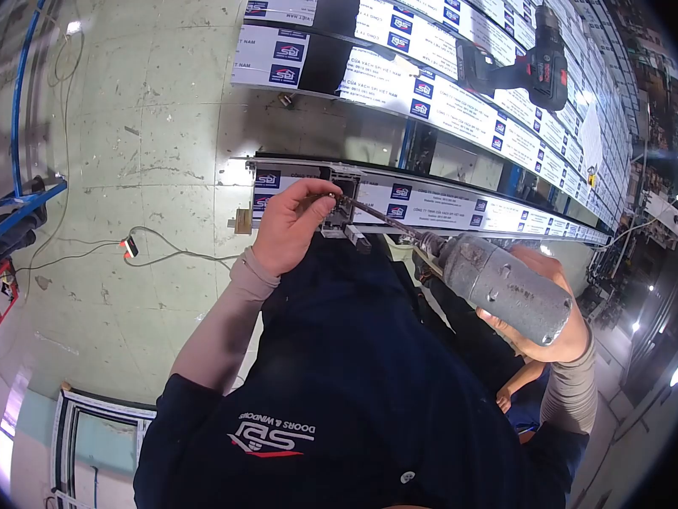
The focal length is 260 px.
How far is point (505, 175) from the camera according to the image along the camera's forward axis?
723 mm

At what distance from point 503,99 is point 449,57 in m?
0.195

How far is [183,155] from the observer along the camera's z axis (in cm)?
98.4

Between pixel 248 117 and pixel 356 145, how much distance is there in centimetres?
55.0

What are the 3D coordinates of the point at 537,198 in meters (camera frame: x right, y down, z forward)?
(0.836, -0.222, 0.831)

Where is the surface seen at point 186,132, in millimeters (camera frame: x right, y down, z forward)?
(-685, -552, 933)

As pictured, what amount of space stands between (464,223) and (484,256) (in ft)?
1.479

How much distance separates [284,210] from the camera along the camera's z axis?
292 mm

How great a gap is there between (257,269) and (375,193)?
0.264 metres

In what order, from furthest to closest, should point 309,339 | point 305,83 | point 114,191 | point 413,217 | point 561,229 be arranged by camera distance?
point 114,191, point 561,229, point 413,217, point 305,83, point 309,339

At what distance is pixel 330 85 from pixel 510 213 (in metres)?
0.594

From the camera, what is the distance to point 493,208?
587 millimetres

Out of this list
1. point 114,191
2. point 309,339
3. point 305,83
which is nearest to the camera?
point 309,339

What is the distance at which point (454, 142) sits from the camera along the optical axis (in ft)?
4.657

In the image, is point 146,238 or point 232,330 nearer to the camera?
point 232,330

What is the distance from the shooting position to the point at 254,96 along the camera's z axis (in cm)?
95.5

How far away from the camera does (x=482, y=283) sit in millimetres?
168

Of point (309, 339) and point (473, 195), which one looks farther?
point (473, 195)

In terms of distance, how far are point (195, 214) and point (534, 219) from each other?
145.6 cm

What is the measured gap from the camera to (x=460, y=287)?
0.610 feet

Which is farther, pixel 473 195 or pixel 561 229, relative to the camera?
pixel 561 229

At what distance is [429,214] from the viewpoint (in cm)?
52.6

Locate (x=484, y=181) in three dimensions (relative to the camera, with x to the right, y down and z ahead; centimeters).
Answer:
(107.2, -52.0, 163.0)
